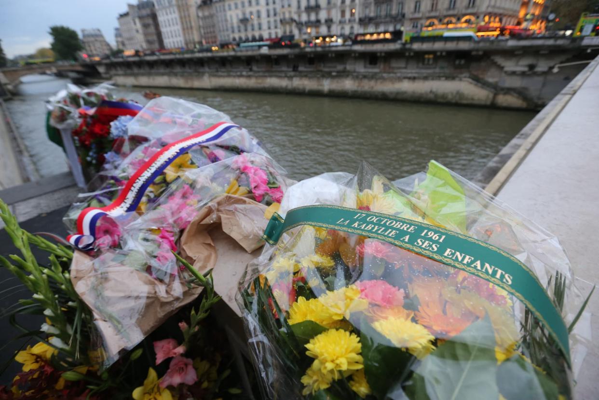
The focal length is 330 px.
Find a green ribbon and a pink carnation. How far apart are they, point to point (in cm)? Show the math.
Green ribbon: pixel (435, 250), depth ≈ 44.6 cm
Pink carnation: pixel (381, 293), depth ≈ 42.7 cm
Offset in the image plane ≈ 9.2 cm
Depth offset = 44.6 - 42.7 = 1.9 cm
Distance = sqrt(offset in the image plane^2 + depth offset^2) = sqrt(9.2^2 + 1.9^2) = 9.4 cm
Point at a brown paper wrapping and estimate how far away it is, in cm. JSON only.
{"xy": [158, 299], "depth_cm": 65.7}
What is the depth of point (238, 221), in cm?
81.3
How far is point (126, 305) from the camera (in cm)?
63.1
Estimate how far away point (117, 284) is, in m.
0.66
